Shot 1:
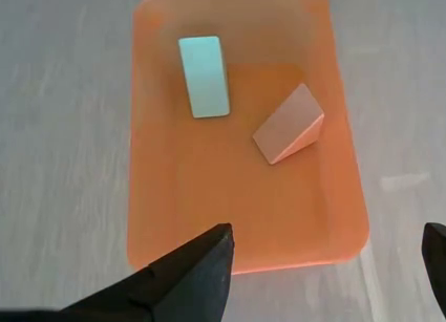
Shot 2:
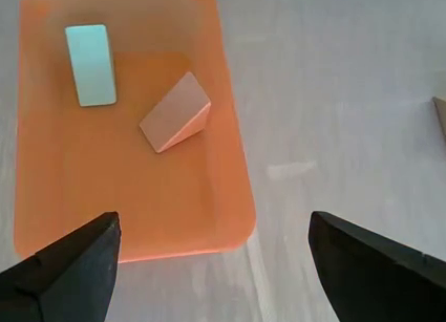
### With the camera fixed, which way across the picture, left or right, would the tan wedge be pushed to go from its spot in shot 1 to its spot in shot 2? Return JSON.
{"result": "left"}

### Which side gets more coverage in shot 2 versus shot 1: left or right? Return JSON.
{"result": "right"}

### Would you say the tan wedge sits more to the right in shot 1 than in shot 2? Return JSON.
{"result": "yes"}

